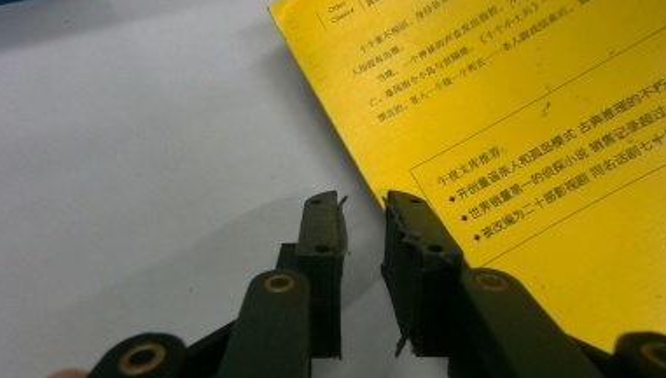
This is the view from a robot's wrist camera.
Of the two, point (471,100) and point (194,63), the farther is point (194,63).
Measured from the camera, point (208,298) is ten centimetres away.
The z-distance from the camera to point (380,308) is eleven centimetres.
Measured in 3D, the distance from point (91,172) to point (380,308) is nine centimetres.
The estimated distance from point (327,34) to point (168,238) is seven centimetres.
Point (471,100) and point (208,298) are nine centimetres apart.
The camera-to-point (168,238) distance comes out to ten centimetres.
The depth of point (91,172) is eleven centimetres.
